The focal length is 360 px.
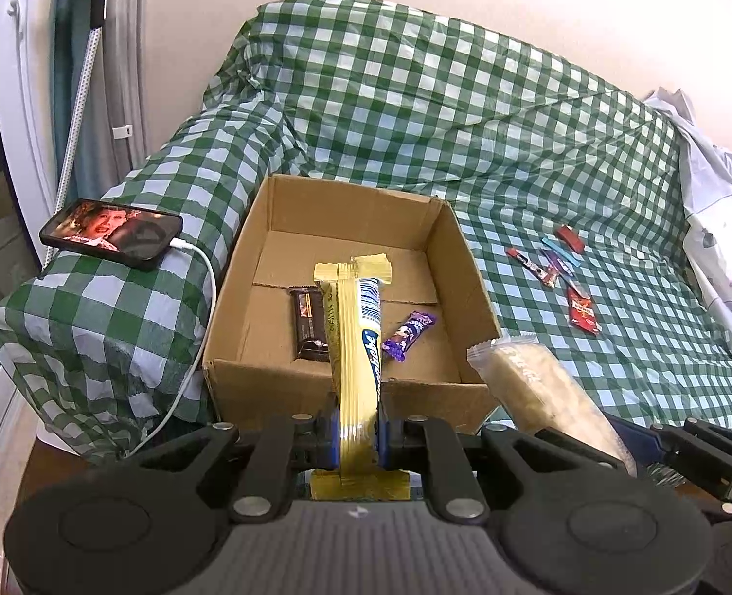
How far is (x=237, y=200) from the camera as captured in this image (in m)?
0.448

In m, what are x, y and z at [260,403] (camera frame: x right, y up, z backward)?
(-0.091, -0.091, -0.295)

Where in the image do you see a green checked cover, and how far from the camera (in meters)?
(541, 149), 0.744 meters

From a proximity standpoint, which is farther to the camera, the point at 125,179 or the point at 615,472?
the point at 125,179

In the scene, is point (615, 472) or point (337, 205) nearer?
point (615, 472)

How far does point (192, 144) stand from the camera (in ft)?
1.494

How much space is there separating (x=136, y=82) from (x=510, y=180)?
3.370ft

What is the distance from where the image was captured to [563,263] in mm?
718

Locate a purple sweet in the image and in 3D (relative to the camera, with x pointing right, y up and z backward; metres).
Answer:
[410, 335], at (0.054, -0.046, -0.439)

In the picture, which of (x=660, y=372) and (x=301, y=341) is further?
(x=660, y=372)

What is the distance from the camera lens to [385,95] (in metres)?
0.691

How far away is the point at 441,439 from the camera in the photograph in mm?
88

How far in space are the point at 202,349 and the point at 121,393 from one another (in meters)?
0.089

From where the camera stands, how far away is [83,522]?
0.040 meters

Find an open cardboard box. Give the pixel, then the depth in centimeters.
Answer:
(254, 285), 47.0 centimeters

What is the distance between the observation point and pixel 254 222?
443 mm

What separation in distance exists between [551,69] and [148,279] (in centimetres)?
91.1

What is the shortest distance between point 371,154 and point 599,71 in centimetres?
72.0

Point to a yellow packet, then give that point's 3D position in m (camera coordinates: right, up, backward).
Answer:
(359,339), at (-0.003, -0.017, -0.150)

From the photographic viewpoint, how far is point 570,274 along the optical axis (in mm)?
694

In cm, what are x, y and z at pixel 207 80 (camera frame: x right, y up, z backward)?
(-43.4, 60.8, -80.3)

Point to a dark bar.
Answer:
[309,324]
